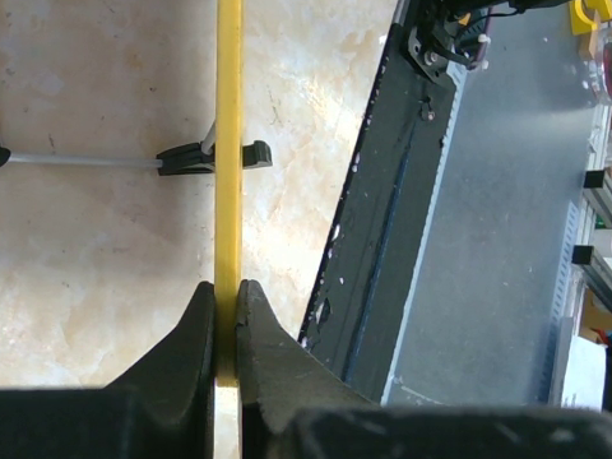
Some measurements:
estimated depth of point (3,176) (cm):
25.3
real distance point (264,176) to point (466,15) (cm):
31.3
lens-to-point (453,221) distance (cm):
59.3
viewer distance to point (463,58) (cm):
58.9
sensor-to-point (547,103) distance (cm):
79.7
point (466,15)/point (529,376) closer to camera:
point (466,15)
